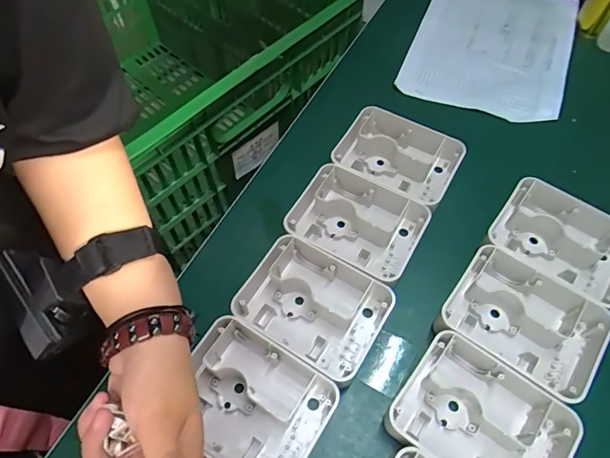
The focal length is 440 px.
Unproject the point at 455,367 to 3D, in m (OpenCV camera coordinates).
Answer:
(0.136, 0.125, 0.398)

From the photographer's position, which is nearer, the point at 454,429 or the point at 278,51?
the point at 454,429

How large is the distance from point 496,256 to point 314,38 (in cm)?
34.4

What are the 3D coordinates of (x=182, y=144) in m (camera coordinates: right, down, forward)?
(-0.144, -0.099, 0.520)

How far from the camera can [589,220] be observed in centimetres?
43.7

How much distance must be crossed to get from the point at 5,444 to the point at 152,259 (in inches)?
8.46

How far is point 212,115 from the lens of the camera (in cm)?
52.1

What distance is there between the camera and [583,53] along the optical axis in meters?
0.616

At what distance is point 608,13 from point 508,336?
0.462 m

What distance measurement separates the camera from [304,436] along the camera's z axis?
1.244 ft

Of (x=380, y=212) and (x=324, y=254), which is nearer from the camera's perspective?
(x=324, y=254)

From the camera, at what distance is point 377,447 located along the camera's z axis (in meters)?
0.375

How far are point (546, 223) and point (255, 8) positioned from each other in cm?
61.8

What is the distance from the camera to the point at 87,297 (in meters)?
0.292

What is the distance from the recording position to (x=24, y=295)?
28.0 centimetres

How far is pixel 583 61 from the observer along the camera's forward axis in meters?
0.622

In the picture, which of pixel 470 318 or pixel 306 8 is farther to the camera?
pixel 306 8

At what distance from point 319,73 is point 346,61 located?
0.044 metres

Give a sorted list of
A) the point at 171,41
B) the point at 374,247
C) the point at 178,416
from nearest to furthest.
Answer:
the point at 178,416 < the point at 374,247 < the point at 171,41

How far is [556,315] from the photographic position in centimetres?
42.3

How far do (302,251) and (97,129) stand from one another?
8.80 inches

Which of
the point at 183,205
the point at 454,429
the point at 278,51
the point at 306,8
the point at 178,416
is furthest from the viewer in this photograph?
the point at 306,8

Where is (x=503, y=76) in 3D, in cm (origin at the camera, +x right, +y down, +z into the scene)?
(25.9, -19.8, 57.4)
